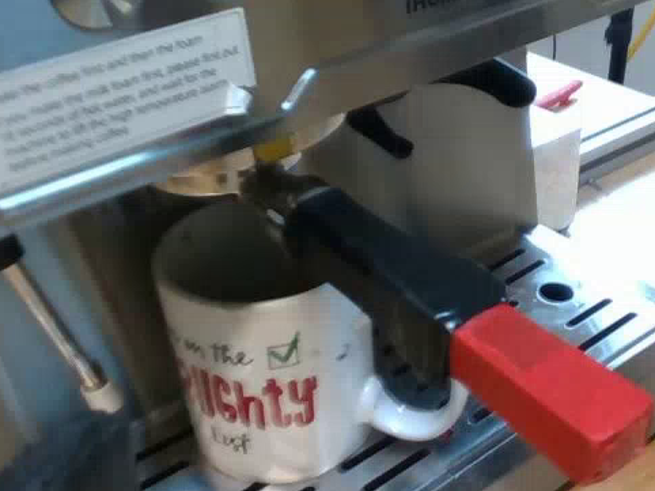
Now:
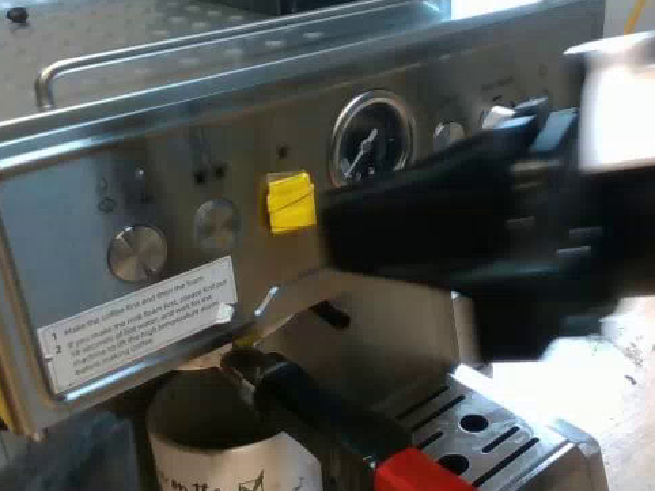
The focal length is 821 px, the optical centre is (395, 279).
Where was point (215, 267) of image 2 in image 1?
[219, 23]
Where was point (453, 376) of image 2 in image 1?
[529, 237]
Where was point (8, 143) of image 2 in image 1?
out of view
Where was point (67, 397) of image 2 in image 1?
out of view
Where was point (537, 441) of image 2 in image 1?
[635, 316]
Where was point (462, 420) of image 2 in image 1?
[542, 289]
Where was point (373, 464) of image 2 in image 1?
[450, 325]
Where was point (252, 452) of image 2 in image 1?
[284, 309]
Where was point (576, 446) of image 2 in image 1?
out of view
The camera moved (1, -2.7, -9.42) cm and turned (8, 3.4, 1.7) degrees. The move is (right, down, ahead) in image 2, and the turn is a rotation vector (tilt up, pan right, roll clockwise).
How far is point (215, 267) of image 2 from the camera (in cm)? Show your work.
Same point in image 1: (219, 23)
Lens distortion: small
Corrected for the turn = (219, 23) rotated by (-8, -3.4, -1.7) degrees = (168, 147)
Shift in y = 147 − 267 = -120 px
Pixels from centre = 147 − 279 = -132 px
Depth = (focal length × move down − pixels from centre × move ahead) ÷ shift = (821 × (-2.7) − (-132) × (-9.42)) ÷ (-120) = (-2216.7 − 1243.44) ÷ (-120) = -3460.14 ÷ (-120) = 28.8 cm
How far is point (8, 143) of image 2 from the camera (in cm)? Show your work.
Same point in image 1: out of view, so can't triangulate
Depth ≈ 23.3 cm
